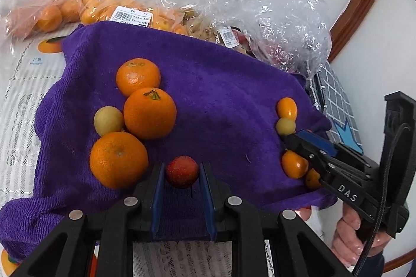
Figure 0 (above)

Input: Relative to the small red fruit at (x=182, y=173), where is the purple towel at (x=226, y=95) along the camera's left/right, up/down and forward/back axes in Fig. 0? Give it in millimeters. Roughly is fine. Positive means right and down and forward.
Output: 57, -66, 113
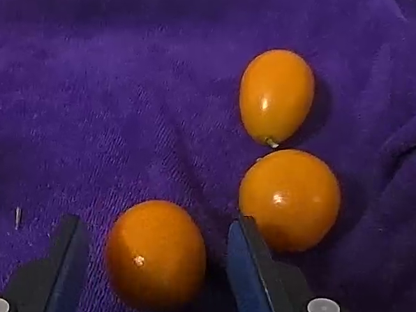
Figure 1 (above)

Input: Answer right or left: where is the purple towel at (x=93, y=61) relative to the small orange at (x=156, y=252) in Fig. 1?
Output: left
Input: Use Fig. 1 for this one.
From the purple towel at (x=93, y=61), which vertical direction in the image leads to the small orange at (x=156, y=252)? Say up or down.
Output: down
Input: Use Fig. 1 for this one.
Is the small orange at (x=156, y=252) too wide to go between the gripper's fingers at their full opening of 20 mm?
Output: Yes
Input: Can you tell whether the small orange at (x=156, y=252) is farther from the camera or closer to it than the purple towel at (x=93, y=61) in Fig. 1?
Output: closer
